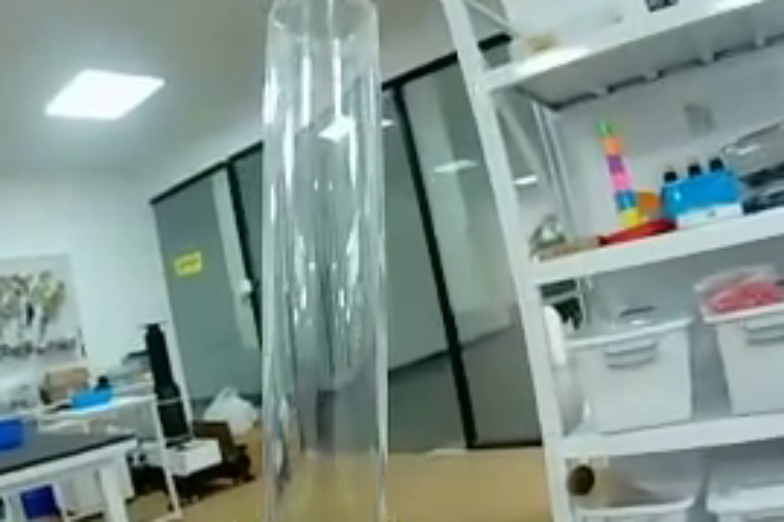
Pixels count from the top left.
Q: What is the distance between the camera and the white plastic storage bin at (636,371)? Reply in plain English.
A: From the viewpoint of this photo, the white plastic storage bin at (636,371) is 48.3 inches away.
